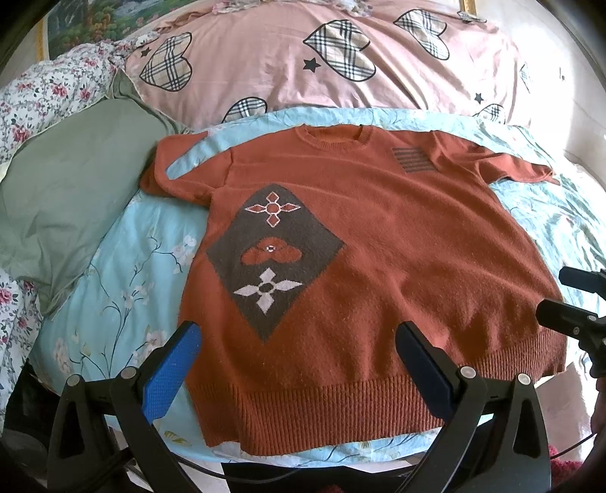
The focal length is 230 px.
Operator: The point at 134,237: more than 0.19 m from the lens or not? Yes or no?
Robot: yes
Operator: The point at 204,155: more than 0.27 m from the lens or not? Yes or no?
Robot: yes
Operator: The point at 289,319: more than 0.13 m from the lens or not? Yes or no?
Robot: yes
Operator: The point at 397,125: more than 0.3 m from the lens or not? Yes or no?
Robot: yes
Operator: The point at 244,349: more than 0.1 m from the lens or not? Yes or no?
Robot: yes
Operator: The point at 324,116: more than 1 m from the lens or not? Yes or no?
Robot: no
